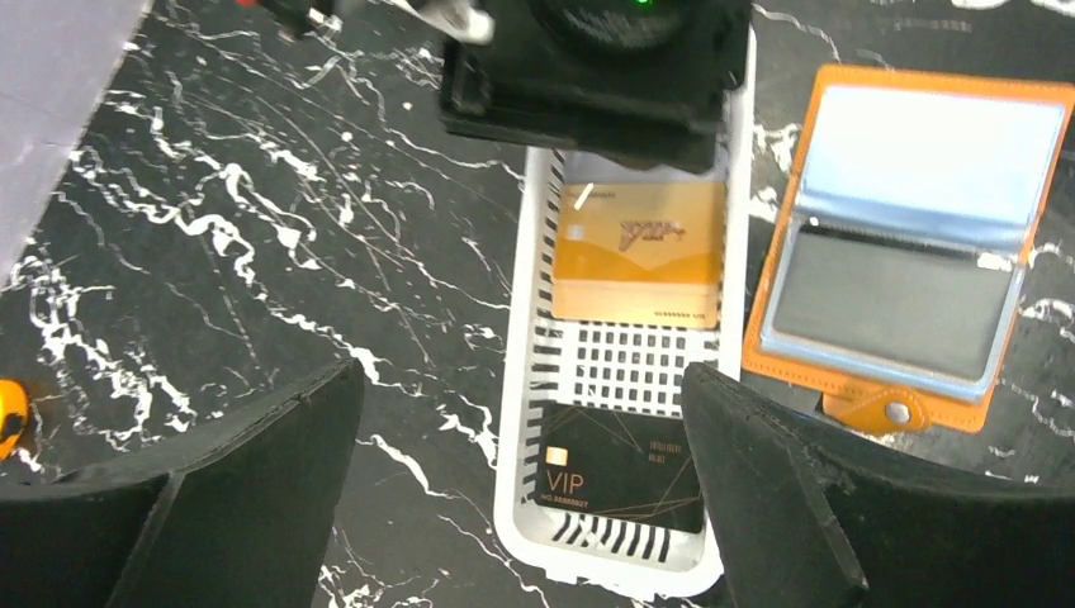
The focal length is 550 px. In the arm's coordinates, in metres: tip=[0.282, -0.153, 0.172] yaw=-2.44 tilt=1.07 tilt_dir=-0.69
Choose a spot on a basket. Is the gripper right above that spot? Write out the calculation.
Basket: at (610, 366)
Where the gripper would land: (611, 385)
Gap right in the picture ≈ 0.000 m
Gap up in the picture ≈ 0.011 m
Picture right, in the arm's axes = (cos(yaw), sin(yaw)) = (cos(-2.44), sin(-2.44)) = (-0.764, -0.645)
Picture up, in the arm's axes = (-sin(yaw), cos(yaw)) = (0.645, -0.764)
Move = gap right * picture right + gap up * picture up = 0.000 * (-0.764, -0.645) + 0.011 * (0.645, -0.764) = (0.007, -0.008) m
Target = tip + move = (0.282, -0.153) + (0.007, -0.008) = (0.289, -0.161) m
Distance to move = sqrt(0.007^2 + (-0.008)^2) = 0.011 m
Lined up (within 0.02 m)? 0.011 < 0.02, so yes
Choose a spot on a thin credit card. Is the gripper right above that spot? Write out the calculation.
Thin credit card: at (617, 474)
Where the gripper would land: (611, 385)
Gap right in the picture ≈ 0.003 m
Gap up in the picture ≈ -0.044 m
Picture right, in the arm's axes = (cos(yaw), sin(yaw)) = (cos(-2.44), sin(-2.44)) = (-0.764, -0.645)
Picture up, in the arm's axes = (-sin(yaw), cos(yaw)) = (0.645, -0.764)
Move = gap right * picture right + gap up * picture up = 0.003 * (-0.764, -0.645) + (-0.044) * (0.645, -0.764) = (-0.031, 0.032) m
Target = tip + move = (0.282, -0.153) + (-0.031, 0.032) = (0.251, -0.121) m
Distance to move = sqrt((-0.031)^2 + 0.032^2) = 0.045 m
Lined up (within 0.02 m)? 0.045 >= 0.02, so no
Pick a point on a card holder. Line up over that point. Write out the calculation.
Card holder: at (886, 300)
Where the gripper would land: (611, 385)
Gap right in the picture ≈ 0.129 m
Gap up in the picture ≈ 0.036 m
Picture right, in the arm's axes = (cos(yaw), sin(yaw)) = (cos(-2.44), sin(-2.44)) = (-0.764, -0.645)
Picture up, in the arm's axes = (-sin(yaw), cos(yaw)) = (0.645, -0.764)
Move = gap right * picture right + gap up * picture up = 0.129 * (-0.764, -0.645) + 0.036 * (0.645, -0.764) = (-0.075, -0.111) m
Target = tip + move = (0.282, -0.153) + (-0.075, -0.111) = (0.207, -0.264) m
Distance to move = sqrt((-0.075)^2 + (-0.111)^2) = 0.134 m
Lined up before moving (within 0.02 m)? 0.134 >= 0.02, so no
